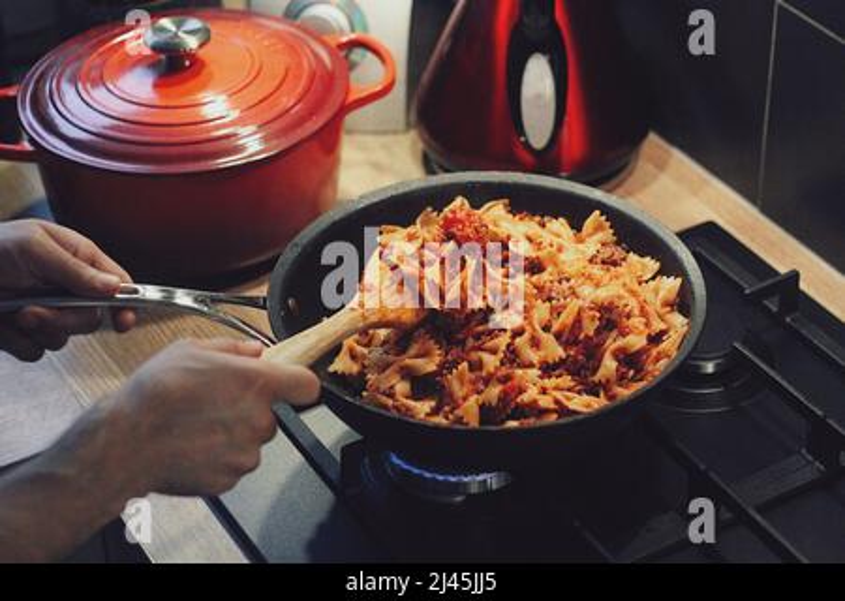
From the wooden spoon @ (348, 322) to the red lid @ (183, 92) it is 0.29 meters.
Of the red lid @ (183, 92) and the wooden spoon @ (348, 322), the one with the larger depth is the red lid.
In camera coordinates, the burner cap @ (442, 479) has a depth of 1.34 meters.
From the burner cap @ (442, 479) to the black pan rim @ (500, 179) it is 0.22 meters.
